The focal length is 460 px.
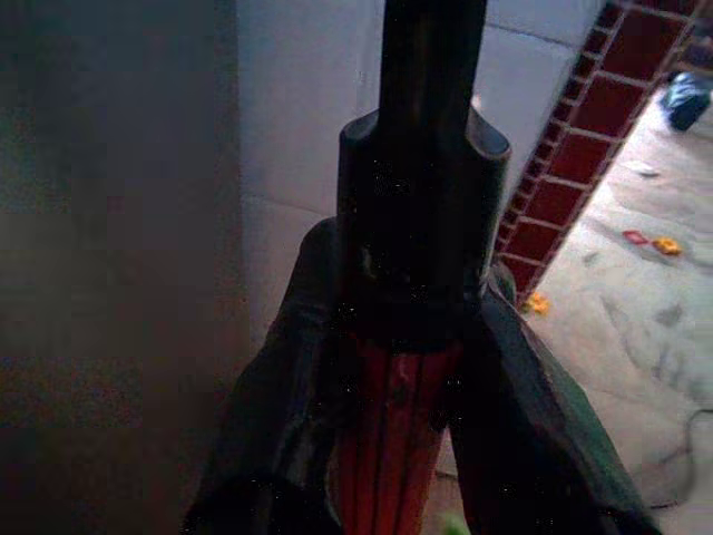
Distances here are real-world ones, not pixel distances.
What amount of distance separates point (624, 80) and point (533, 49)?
0.075 meters

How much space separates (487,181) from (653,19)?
360 millimetres

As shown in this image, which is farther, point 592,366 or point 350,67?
point 592,366

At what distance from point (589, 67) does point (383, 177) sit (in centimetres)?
36.3

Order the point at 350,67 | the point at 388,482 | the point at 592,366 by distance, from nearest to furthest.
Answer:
the point at 388,482 → the point at 350,67 → the point at 592,366

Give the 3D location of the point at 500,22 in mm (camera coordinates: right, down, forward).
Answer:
(105, -183, 339)

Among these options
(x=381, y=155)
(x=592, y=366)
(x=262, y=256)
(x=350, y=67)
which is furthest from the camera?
(x=592, y=366)

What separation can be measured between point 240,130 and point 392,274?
16.90 inches

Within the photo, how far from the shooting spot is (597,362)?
1.112m

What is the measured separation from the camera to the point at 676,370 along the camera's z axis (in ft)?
3.730

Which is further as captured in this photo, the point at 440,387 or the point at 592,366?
the point at 592,366

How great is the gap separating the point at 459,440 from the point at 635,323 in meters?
1.393

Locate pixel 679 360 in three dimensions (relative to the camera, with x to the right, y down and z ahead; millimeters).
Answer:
(822, 240, 1167)

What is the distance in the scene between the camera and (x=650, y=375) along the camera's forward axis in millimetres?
1110

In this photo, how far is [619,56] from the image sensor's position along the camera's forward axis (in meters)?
0.339

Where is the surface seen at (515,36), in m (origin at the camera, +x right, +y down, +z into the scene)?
(0.117, -0.174, 0.342)

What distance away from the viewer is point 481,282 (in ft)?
0.228

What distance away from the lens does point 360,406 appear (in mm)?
77

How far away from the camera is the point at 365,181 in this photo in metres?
0.062

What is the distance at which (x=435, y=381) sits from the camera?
0.241 feet

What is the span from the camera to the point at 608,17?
0.324 meters

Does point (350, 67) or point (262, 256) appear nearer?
point (350, 67)

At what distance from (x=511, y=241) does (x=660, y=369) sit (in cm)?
93.3
